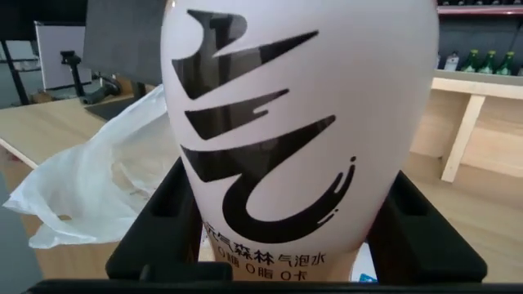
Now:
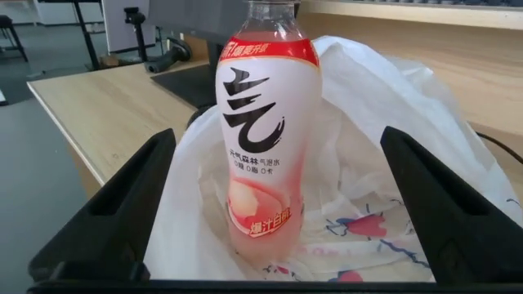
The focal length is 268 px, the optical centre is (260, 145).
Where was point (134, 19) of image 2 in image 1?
[70, 60]
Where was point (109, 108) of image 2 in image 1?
[48, 130]
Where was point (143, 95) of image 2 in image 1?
[78, 121]
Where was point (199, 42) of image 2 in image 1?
[126, 81]
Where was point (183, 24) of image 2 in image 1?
[110, 68]
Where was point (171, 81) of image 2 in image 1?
[101, 109]
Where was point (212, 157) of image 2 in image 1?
[121, 148]
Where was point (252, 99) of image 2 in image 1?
moved
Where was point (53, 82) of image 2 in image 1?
out of view
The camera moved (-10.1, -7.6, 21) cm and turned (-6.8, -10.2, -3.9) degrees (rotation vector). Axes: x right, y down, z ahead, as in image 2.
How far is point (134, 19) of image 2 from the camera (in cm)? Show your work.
Match in image 1: (70, 60)
Lens distortion: small
Without the rotation = (70, 60) rotated by (6.8, 10.2, 3.9) degrees = (134, 23)
Shift in y = 23 - 19 = 4 px, too small to triangulate
Depth by eye ≈ 91.9 cm
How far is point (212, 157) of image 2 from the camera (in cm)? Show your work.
Match in image 1: (121, 148)
Lens distortion: small
Without the rotation = (121, 148) rotated by (6.8, 10.2, 3.9) degrees = (177, 110)
Shift in y = 110 - 157 = -47 px
Pixels from centre = 110 - 145 = -35 px
Depth = (focal length · move down - pixels from centre · move ahead) / shift = (268 · (-7.6) - (-35) · 21) / (-47) = (-2036.8 - (-735)) / (-47) = -1301.8 / (-47) = 27.7 cm
